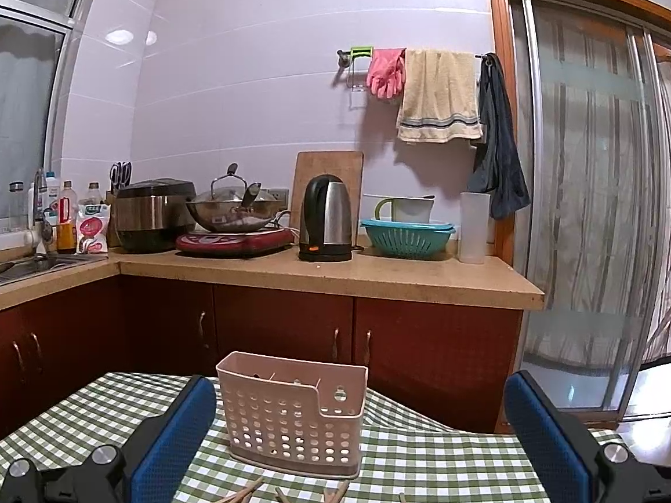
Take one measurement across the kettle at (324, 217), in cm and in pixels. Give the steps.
Real size ≈ 13.8 cm
Endpoints: (300, 217), (351, 217)
Size in the image = 351 - 300 = 51 px
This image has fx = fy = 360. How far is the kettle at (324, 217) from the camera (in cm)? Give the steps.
Depth = focal length · real size / size in the image = 360 · 13.8 / 51 = 97.4 cm
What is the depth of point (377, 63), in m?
1.071
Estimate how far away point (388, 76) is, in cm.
107.1
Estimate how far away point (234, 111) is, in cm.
131.2
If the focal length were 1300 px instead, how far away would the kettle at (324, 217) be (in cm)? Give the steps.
Depth = focal length · real size / size in the image = 1300 · 13.8 / 51 = 351.8 cm
